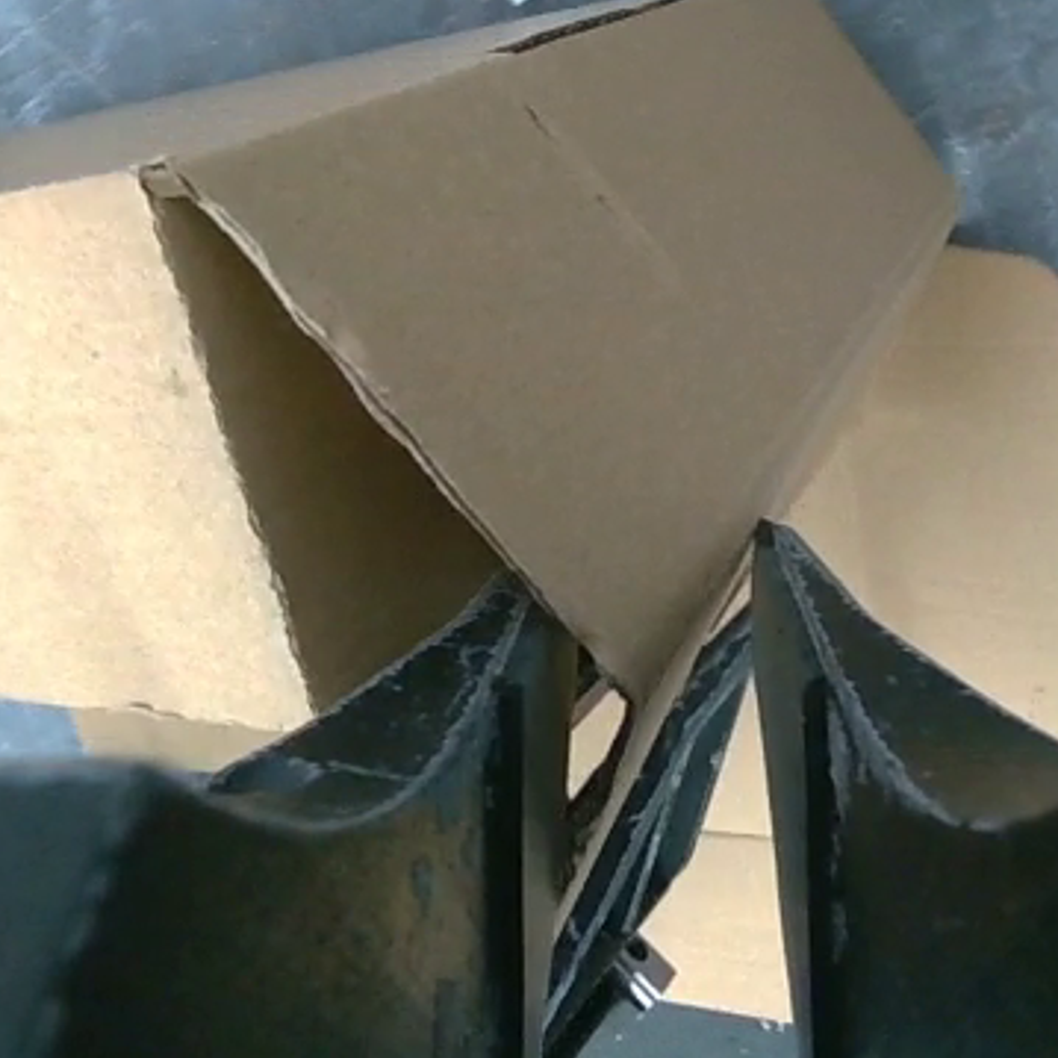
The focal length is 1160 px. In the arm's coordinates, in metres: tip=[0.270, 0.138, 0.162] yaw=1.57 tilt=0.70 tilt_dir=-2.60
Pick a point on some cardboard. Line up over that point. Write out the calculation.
Cardboard: at (163, 408)
Where the gripper would land: (907, 319)
Error right in the image ≈ -0.043 m
Error up in the image ≈ 0.025 m, after correcting for the viewing angle (in raw pixels, the point is below the landing spot)
Image right, in the arm's axes = (cos(yaw), sin(yaw)) = (cos(1.57), sin(1.57)) = (0.001, 1.000)
Image up, in the arm's axes = (-sin(yaw), cos(yaw)) = (-1.000, 0.001)
Move = error right × image right + error up × image up = -0.043 × (0.001, 1.000) + 0.025 × (-1.000, 0.001) = (-0.025, -0.043) m
Goal = tip + move = (0.270, 0.138) + (-0.025, -0.043) = (0.245, 0.095) m
Length of the move = √((-0.025)² + (-0.043)²) = 0.050 m
Already lined up (within 0.02 m)? 0.050 ≥ 0.02, so no
